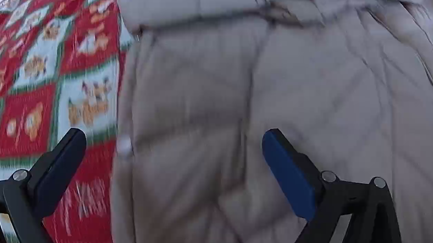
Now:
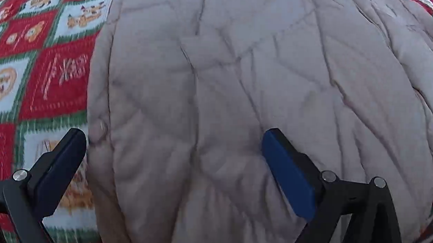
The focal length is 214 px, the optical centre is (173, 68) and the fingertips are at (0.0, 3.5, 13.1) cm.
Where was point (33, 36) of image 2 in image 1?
[33, 129]
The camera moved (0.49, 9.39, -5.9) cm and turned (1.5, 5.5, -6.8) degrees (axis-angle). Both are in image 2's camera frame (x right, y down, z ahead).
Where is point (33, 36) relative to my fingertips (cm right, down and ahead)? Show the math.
In image 1: (33, 129)
Lens distortion: too large to triangulate
Depth ≈ 22.9 cm
Right of the camera ≈ -18.0 cm
Down from the camera ≈ -4.2 cm
Offset = (right, down, depth) − fingertips = (-18.0, -4.2, 22.9) − (0.0, 3.5, 13.1) = (-18.0, -7.7, 9.8) cm
Would the fingertips close on that exact spot? no
